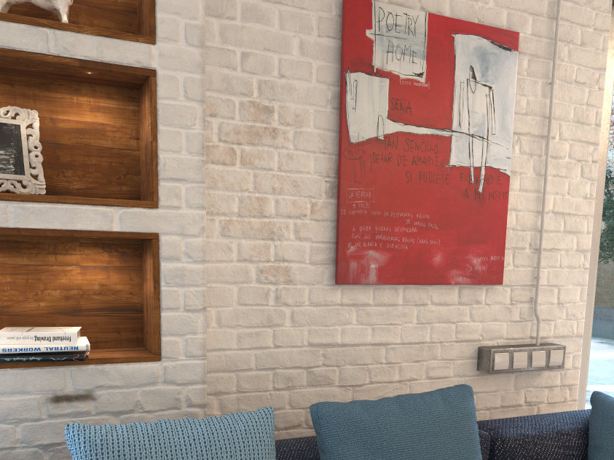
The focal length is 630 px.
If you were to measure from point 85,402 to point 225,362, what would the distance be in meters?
0.50

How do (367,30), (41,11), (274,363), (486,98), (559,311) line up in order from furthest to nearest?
(559,311) → (486,98) → (367,30) → (274,363) → (41,11)

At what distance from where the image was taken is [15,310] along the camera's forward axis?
185 cm

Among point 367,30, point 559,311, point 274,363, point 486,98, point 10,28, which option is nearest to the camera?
point 10,28

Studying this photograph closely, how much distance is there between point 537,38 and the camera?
2.66m

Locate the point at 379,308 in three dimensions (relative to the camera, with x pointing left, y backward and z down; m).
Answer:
(-0.27, -2.34, 0.29)

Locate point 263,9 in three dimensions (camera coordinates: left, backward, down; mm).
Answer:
(137, -2197, -683)

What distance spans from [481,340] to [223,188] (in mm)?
1208

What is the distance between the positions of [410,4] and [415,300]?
104cm

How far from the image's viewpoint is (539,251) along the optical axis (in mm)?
2639

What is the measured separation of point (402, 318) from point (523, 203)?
717 mm

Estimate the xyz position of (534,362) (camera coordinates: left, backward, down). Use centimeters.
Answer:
(-93, -254, 54)

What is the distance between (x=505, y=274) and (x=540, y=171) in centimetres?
44

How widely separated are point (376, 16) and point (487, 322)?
121 centimetres

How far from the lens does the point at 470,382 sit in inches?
98.9

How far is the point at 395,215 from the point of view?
234 centimetres

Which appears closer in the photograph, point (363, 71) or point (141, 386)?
point (141, 386)

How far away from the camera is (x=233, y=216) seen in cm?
213

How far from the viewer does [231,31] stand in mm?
2150

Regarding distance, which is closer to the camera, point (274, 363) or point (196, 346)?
point (196, 346)

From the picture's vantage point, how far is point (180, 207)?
188 centimetres

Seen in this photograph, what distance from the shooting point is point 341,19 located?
231cm
